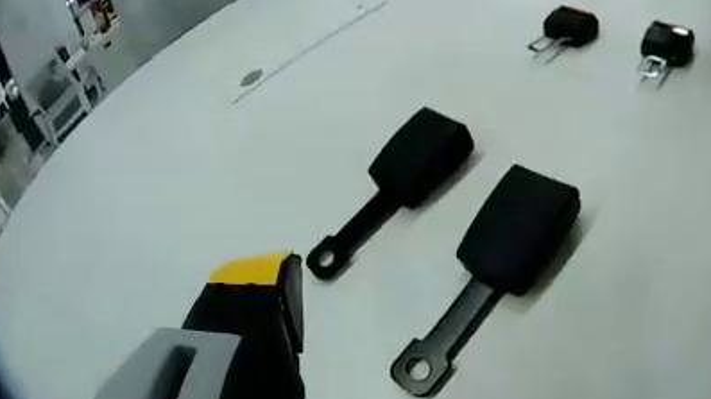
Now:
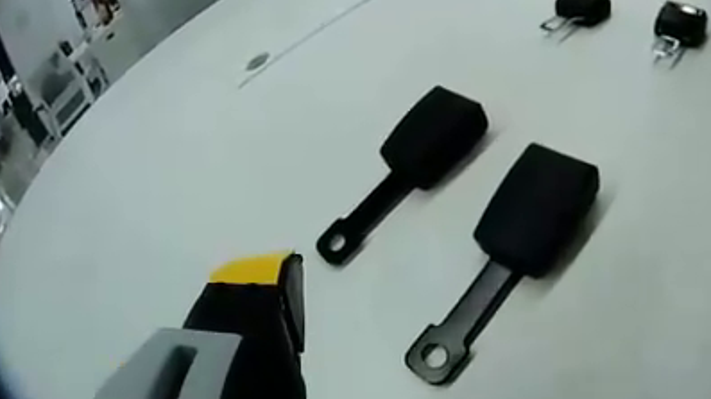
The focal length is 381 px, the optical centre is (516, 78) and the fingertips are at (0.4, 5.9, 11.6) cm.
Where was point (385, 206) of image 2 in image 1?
[373, 224]
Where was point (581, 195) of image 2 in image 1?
[561, 217]
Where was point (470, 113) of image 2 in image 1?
[455, 134]
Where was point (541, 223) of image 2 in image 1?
[522, 243]
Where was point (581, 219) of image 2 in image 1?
[561, 239]
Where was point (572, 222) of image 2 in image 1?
[553, 242]
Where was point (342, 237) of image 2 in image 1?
[331, 253]
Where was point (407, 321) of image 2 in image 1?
[393, 334]
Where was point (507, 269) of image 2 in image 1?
[489, 286]
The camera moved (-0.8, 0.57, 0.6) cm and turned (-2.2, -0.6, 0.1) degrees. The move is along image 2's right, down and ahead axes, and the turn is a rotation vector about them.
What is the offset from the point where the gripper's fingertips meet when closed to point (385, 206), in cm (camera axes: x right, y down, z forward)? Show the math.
Same point in image 1: (373, 224)
Lens distortion: too large to triangulate
Depth ≈ 23.6 cm
Right of the camera ≈ -8.8 cm
Down from the camera ≈ 8.6 cm
Offset = (right, down, depth) - fingertips = (-8.8, 8.6, 23.6) - (0.4, 5.9, 11.6) = (-9.2, 2.7, 12.0) cm
Between the fingers? no
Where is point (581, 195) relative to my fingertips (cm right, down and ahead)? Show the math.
Same point in image 1: (561, 217)
Lens distortion: small
Without the rotation = (561, 217) rotated by (2.2, 0.6, -0.1) degrees = (565, 201)
Shift in x = 565 - 581 = -16 px
Pixels from centre = 565 - 516 = 49 px
Depth = (focal length · move right - pixels from centre · move ahead) / shift = (381 · (-0.8) - 49 · 0.6) / (-16) = (-304.8 - 29.4) / (-16) = -334.2 / (-16) = 20.9 cm
Right of the camera ≈ 3.7 cm
Down from the camera ≈ 6.7 cm
Offset = (right, down, depth) - fingertips = (3.7, 6.7, 20.9) - (0.4, 5.9, 11.6) = (3.3, 0.8, 9.3) cm
Between the fingers? no
